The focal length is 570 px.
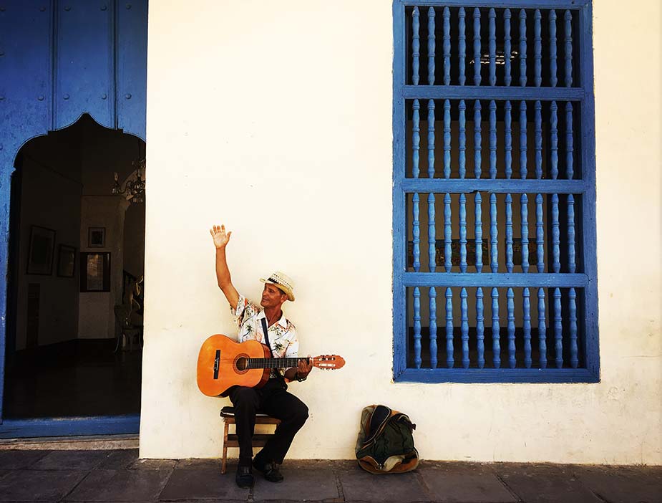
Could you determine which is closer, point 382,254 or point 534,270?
point 382,254

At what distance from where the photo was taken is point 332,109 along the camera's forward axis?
4422 millimetres

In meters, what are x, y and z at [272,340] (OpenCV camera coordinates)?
(-0.42, 0.63, 4.05)

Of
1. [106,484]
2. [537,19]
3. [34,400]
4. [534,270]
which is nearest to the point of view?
[106,484]

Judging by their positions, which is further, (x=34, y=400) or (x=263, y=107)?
(x=34, y=400)

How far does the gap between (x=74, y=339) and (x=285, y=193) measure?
25.1ft

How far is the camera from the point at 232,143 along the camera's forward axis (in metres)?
4.39

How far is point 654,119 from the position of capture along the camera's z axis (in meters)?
4.43

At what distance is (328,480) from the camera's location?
3896 mm

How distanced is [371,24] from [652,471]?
3.92m

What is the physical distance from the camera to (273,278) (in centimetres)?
405

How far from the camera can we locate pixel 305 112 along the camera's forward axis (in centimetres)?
442

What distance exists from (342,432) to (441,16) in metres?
3.44

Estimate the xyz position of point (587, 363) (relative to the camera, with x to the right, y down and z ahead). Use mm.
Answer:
(1948, 849, 4344)

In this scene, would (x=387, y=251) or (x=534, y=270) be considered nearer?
(x=387, y=251)

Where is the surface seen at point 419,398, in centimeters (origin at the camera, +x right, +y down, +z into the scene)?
(66, 109, 429)

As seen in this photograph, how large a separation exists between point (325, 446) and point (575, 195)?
108 inches

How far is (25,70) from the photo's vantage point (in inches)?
182

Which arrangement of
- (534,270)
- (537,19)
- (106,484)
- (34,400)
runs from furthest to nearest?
1. (534,270)
2. (34,400)
3. (537,19)
4. (106,484)

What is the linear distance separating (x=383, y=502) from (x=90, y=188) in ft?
29.6

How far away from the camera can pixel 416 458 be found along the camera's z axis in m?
4.04

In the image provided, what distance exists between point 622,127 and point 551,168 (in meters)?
0.61

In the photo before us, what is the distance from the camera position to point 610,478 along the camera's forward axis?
4008 mm
